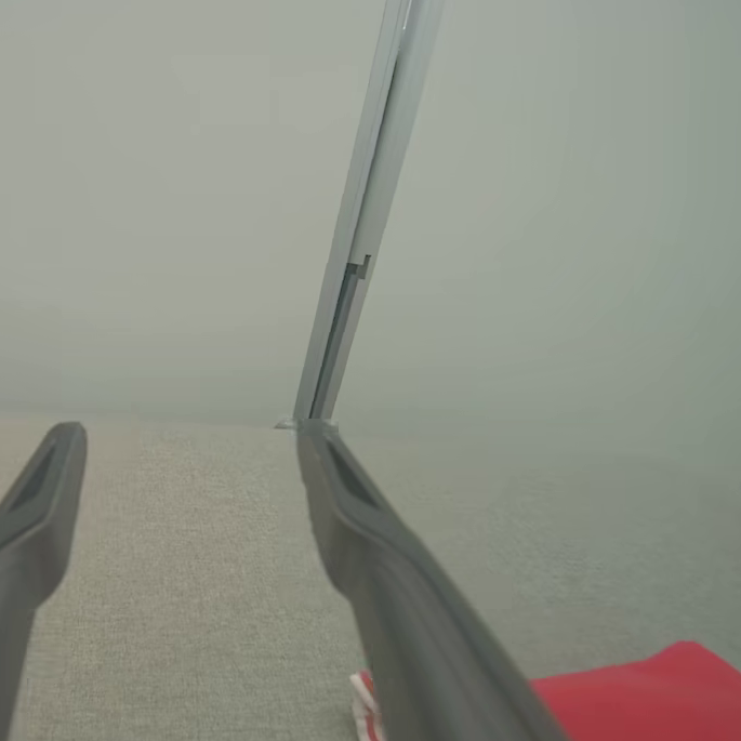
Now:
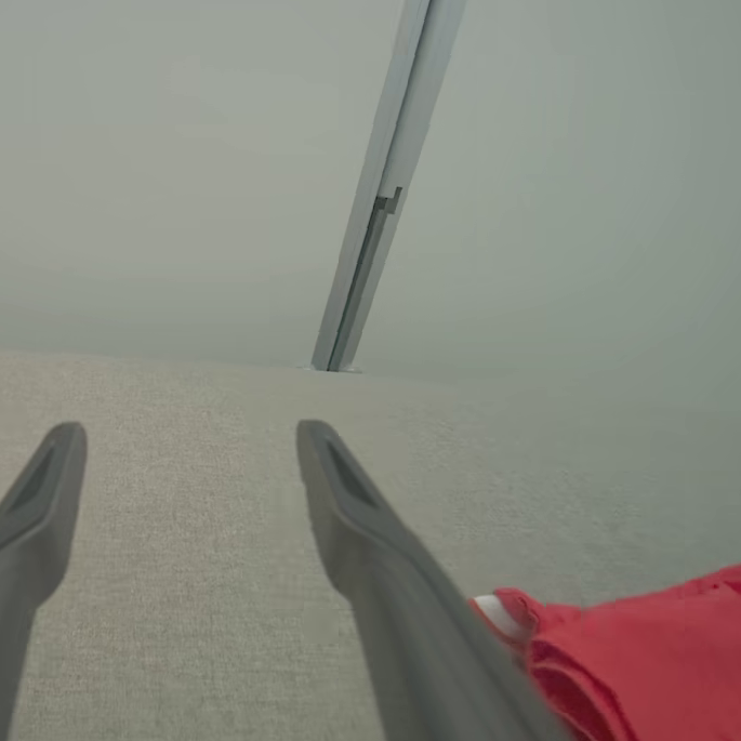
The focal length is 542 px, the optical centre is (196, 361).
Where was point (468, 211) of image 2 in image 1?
[435, 275]
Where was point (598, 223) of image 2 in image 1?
[556, 284]
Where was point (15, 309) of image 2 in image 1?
[5, 372]
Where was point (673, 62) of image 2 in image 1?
[614, 138]
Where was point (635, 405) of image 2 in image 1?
[596, 458]
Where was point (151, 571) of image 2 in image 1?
[141, 634]
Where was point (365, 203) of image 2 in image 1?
[336, 271]
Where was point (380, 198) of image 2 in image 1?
[350, 264]
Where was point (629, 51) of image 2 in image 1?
[573, 130]
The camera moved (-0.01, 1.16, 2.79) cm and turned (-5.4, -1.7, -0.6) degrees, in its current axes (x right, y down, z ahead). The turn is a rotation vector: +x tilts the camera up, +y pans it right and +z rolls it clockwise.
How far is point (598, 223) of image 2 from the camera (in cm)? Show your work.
In image 1: (556, 284)
Lens distortion: too large to triangulate
Estimated depth ≈ 76.6 cm
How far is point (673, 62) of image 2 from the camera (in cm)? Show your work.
In image 1: (614, 138)
Lens distortion: too large to triangulate
Estimated depth ≈ 66.9 cm
